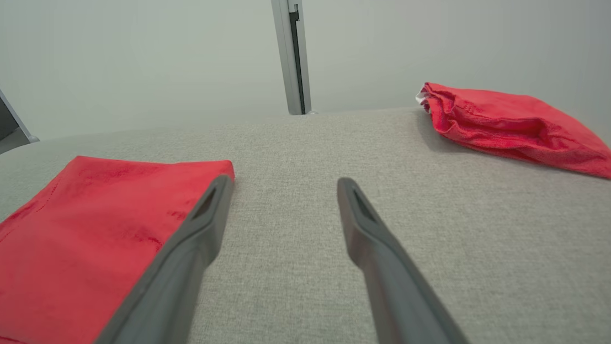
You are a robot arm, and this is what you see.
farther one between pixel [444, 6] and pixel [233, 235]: Pixel [444, 6].
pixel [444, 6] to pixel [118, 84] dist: 0.88 meters.
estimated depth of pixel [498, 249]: 0.20 meters.
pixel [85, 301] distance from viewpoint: 0.17 meters.
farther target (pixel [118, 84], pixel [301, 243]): Pixel [118, 84].
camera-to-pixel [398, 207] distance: 0.24 meters.
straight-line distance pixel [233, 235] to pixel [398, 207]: 0.14 meters.
